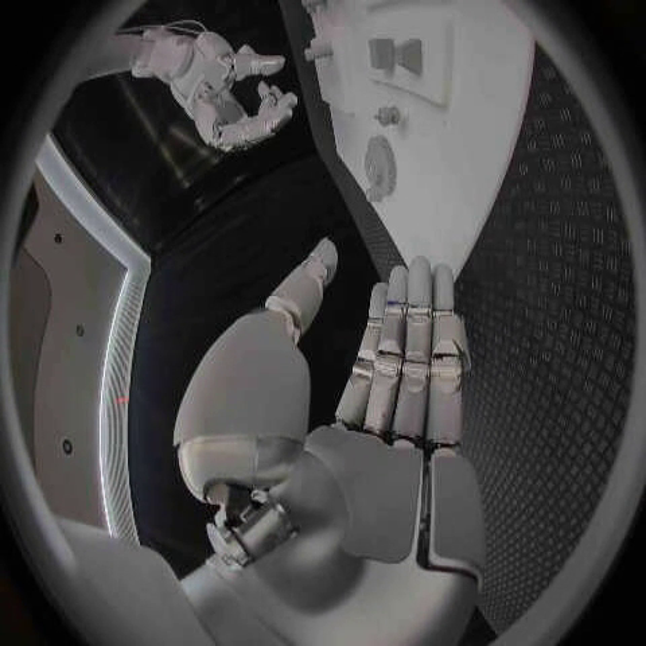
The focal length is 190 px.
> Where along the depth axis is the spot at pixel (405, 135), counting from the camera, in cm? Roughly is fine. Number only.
13
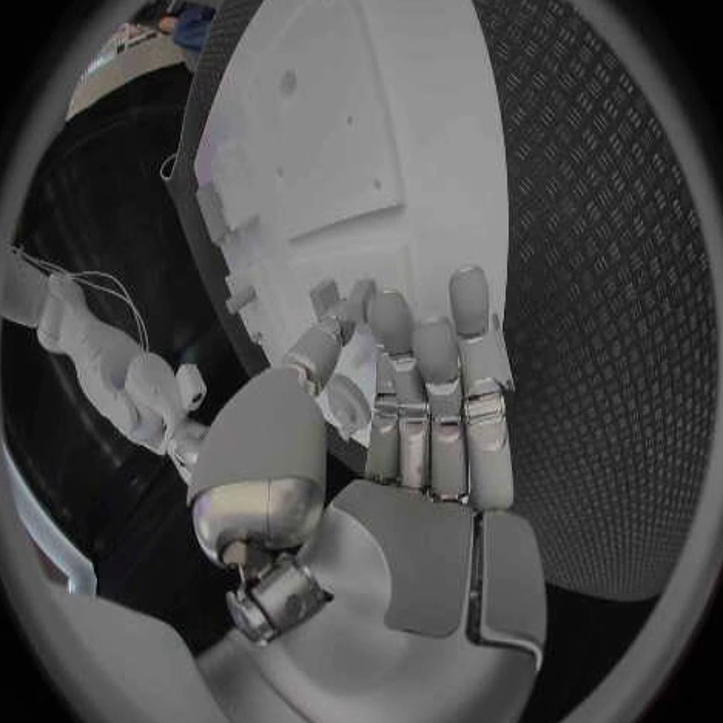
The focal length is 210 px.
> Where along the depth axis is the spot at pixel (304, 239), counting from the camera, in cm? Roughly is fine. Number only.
16
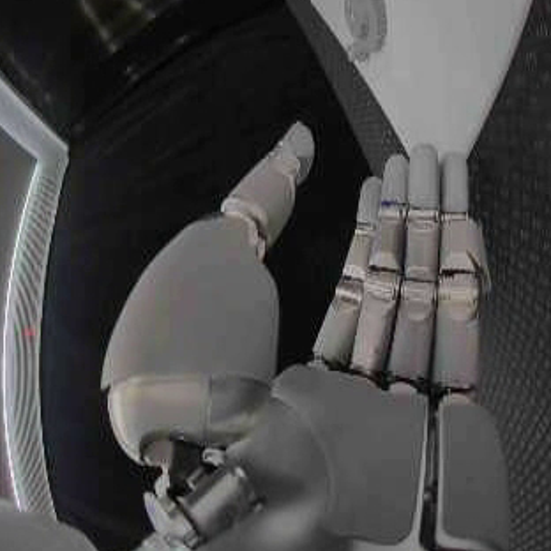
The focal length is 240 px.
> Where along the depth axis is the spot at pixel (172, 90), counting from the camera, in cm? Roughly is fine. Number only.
124
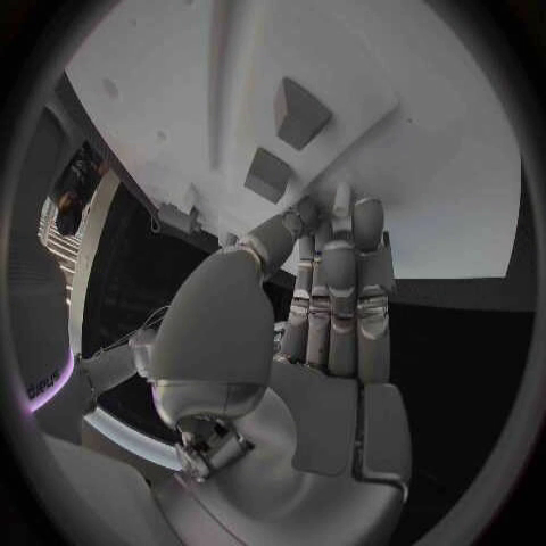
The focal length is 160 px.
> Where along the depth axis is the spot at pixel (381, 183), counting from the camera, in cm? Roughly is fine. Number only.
7
